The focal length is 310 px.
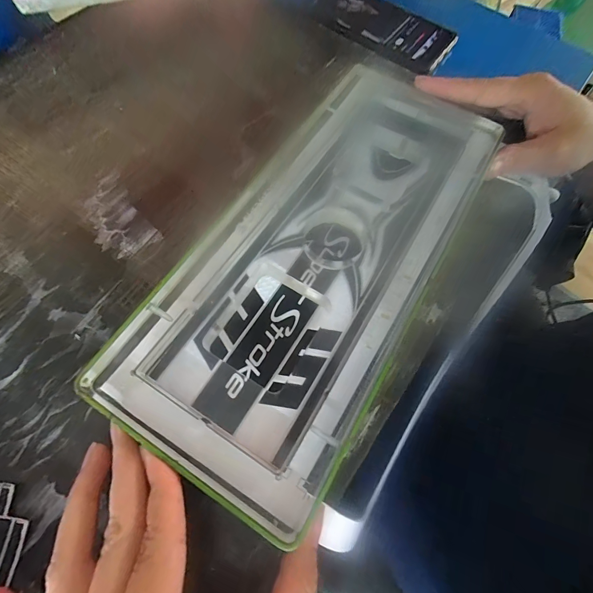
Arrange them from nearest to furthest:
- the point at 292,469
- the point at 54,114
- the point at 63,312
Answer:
the point at 292,469, the point at 63,312, the point at 54,114

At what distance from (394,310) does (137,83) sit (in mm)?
287

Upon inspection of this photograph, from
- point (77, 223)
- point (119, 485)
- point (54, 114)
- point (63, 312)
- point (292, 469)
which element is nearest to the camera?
point (119, 485)

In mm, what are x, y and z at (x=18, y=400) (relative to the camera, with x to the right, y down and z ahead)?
(-156, 59, 175)

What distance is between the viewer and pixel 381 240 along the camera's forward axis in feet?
0.687

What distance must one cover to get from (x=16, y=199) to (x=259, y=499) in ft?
0.848

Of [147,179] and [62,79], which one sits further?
[62,79]

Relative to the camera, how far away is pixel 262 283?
20.4 centimetres

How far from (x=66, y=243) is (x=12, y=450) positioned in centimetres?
12.8

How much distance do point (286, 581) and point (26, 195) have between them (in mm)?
289

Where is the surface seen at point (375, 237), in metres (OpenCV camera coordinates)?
(0.054, -0.040, 0.209)

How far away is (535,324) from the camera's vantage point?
0.507 m

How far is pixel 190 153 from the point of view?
9.17 inches

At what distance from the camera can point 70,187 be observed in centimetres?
22.9

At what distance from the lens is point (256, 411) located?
169 millimetres

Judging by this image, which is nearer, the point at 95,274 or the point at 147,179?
the point at 95,274

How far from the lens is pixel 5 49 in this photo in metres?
0.287

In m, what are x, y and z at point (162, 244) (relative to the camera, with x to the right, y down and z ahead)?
(-0.093, -0.036, 0.215)

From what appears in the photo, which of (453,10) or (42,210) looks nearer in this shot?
(42,210)

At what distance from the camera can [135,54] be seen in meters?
0.272

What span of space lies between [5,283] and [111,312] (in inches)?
2.88

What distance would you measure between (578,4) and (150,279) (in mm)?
1969

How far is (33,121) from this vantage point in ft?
0.823
